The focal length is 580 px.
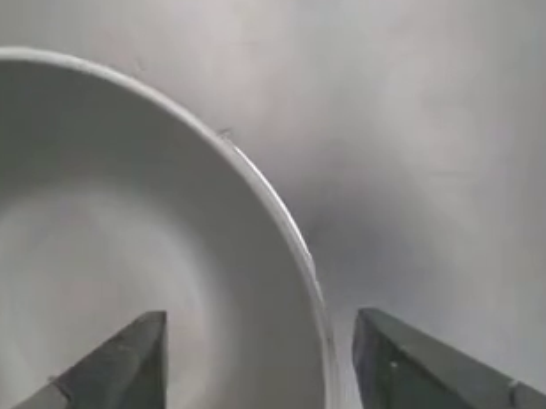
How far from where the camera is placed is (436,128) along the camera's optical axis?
20.3 cm

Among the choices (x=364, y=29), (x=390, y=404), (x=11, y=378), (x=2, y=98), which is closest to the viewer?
(x=390, y=404)

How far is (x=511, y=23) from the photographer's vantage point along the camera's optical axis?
7.92 inches

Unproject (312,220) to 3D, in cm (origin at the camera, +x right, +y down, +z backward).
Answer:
(1.3, 0.6, -20.6)

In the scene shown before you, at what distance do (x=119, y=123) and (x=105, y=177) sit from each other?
0.024 meters

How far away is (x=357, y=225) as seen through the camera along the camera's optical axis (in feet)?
0.676

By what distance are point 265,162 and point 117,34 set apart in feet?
0.231

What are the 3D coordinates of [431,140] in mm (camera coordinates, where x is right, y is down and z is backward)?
(53, -21, -204)

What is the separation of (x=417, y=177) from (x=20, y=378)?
0.487 feet

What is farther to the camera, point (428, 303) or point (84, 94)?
point (428, 303)

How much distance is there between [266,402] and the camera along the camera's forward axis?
0.157 metres

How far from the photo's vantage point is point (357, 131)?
0.204m

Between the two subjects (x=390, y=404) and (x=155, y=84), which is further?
(x=155, y=84)

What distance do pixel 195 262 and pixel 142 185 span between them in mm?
29

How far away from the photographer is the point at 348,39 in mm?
203

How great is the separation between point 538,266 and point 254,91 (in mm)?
114

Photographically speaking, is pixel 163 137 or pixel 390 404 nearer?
pixel 390 404

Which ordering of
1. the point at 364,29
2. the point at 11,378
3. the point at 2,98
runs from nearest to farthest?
the point at 2,98
the point at 11,378
the point at 364,29

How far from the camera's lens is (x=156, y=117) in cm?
14.6

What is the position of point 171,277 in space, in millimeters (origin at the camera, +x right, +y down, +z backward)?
(-32, 23, -177)

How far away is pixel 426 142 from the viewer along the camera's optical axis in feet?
0.669

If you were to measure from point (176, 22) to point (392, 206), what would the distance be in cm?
10.0

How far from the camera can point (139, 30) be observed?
205 mm
